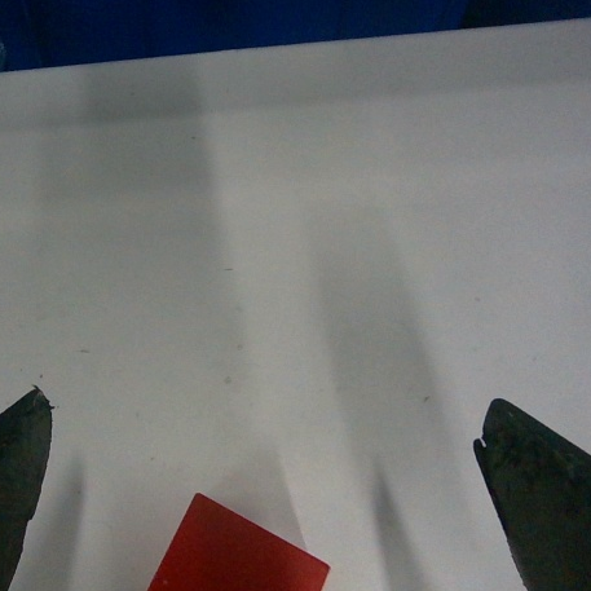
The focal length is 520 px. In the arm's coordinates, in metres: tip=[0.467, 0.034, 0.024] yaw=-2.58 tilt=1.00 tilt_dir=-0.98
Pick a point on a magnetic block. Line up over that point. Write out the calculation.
Magnetic block: at (239, 558)
Where the gripper would land: (260, 462)
Gap right in the image ≈ -0.006 m
Gap up in the image ≈ -0.026 m
Image right, in the arm's axes = (cos(yaw), sin(yaw)) = (cos(-2.58), sin(-2.58)) = (-0.846, -0.533)
Image up, in the arm's axes = (-sin(yaw), cos(yaw)) = (0.533, -0.846)
Move = gap right × image right + gap up × image up = -0.006 × (-0.846, -0.533) + (-0.026) × (0.533, -0.846) = (-0.009, 0.025) m
Target = tip + move = (0.467, 0.034) + (-0.009, 0.025) = (0.458, 0.059) m
Length of the move = √((-0.009)² + 0.025²) = 0.027 m
Lined up to begin with (within 0.02 m)? 0.027 ≥ 0.02, so no
